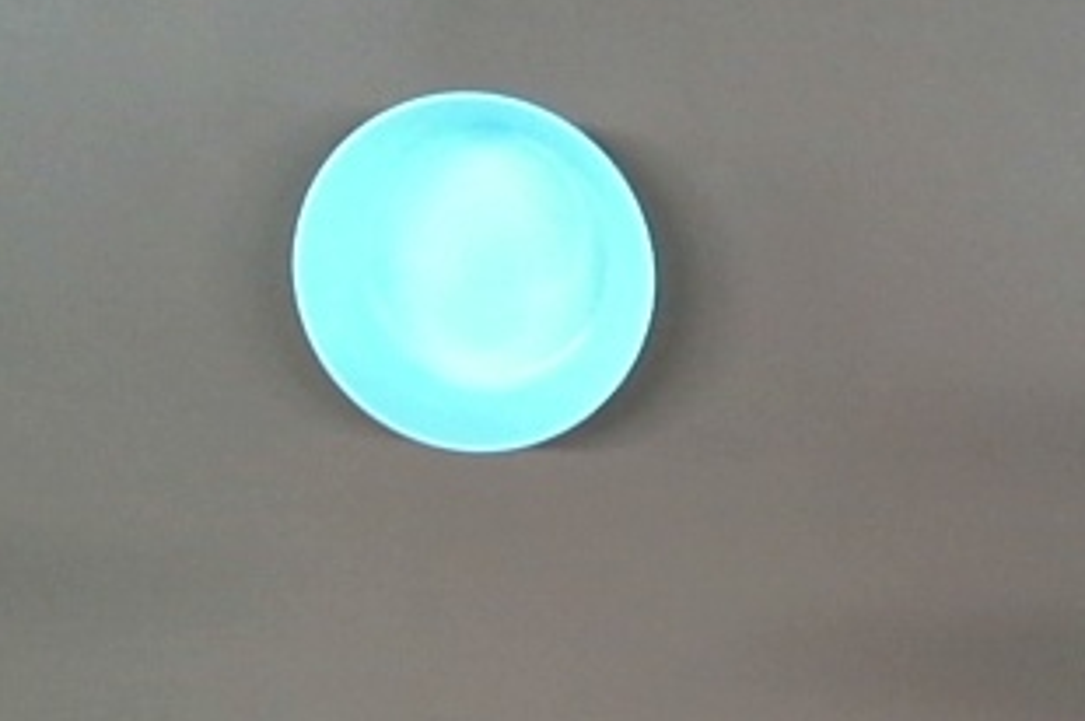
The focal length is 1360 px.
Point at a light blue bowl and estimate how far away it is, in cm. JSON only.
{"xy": [474, 271], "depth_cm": 49.1}
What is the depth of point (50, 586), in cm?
52.2
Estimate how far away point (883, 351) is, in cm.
51.3
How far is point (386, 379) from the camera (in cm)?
48.3
